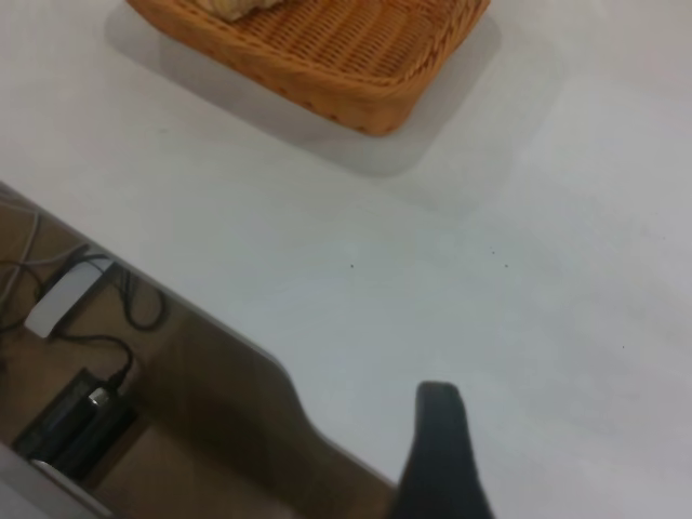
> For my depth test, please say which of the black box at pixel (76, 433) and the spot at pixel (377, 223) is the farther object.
The black box at pixel (76, 433) is further away.
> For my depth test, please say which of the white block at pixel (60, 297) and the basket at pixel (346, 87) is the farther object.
The white block is further away.
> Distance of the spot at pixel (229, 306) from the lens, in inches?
The spot at pixel (229, 306) sits about 17.7 in away.
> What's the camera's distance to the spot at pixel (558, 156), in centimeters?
The spot at pixel (558, 156) sits about 50.9 cm away.
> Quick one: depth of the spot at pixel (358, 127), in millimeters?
It's roughly 497 mm from the lens.
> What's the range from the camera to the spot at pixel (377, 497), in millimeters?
1158 mm.
